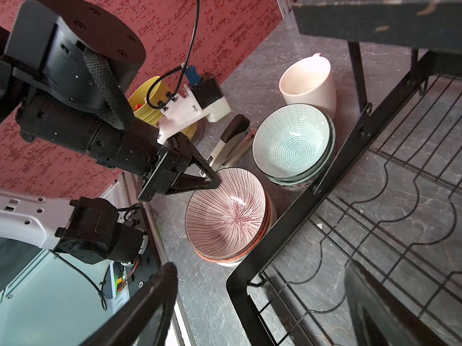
The pink-striped bowl at (226, 211) appears at a camera distance of 31.1 cm.
For alignment with the pink-striped bowl at (226, 211), the direction of travel is left.
